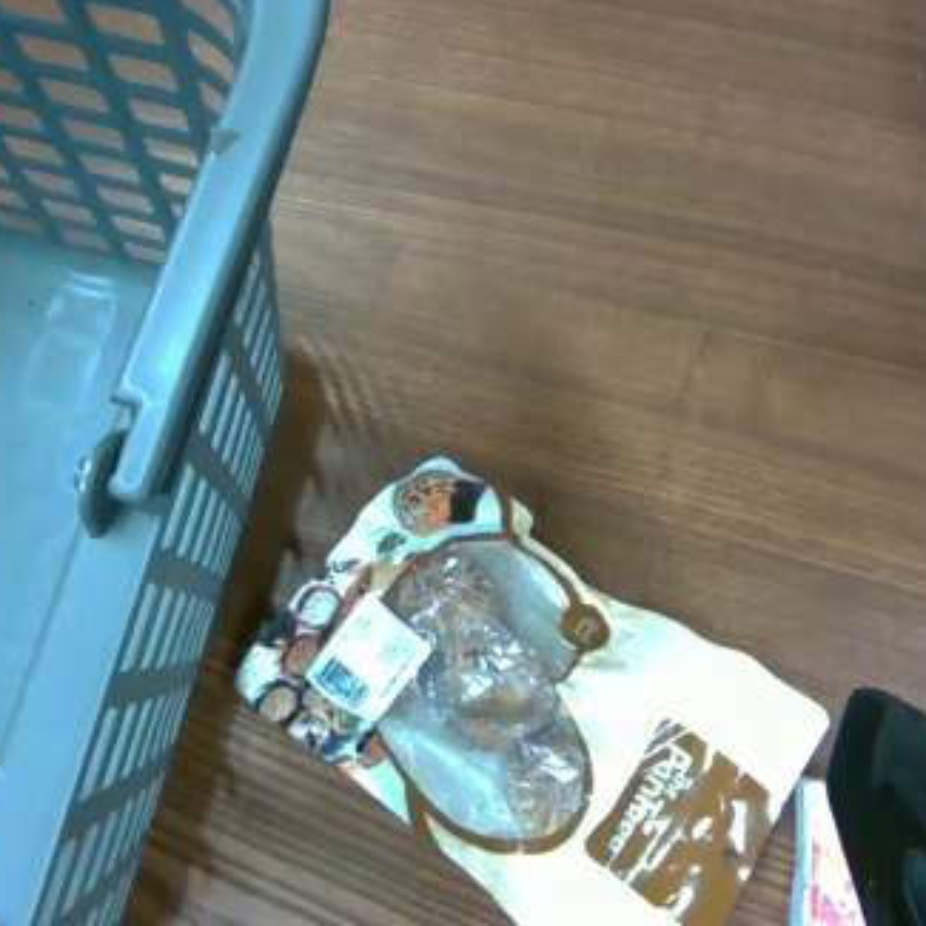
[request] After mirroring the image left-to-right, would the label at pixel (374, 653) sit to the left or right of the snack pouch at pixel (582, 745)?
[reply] right
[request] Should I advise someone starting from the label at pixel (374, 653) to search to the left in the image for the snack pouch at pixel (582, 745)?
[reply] no
